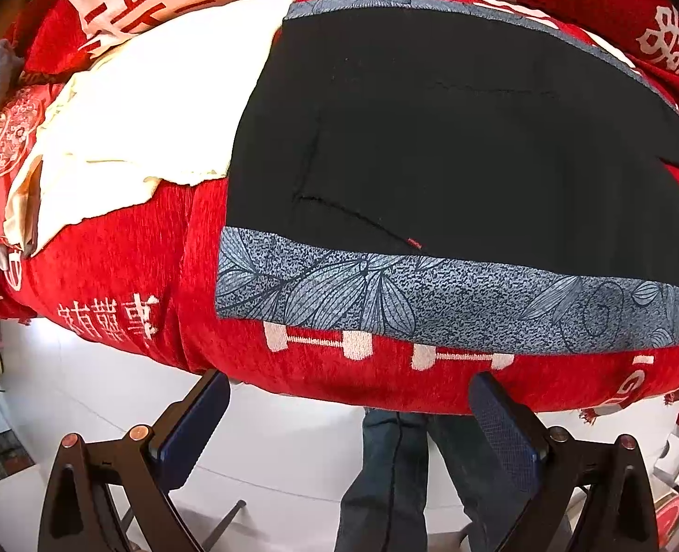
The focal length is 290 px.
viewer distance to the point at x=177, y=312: 23.8 centimetres
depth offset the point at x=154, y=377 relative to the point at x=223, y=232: 62.3 centimetres
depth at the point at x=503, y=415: 7.2 centimetres
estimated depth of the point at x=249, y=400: 74.9 centimetres
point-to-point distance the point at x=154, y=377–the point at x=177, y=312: 81.4 centimetres
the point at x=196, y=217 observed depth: 22.8 centimetres
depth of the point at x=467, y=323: 16.6 centimetres
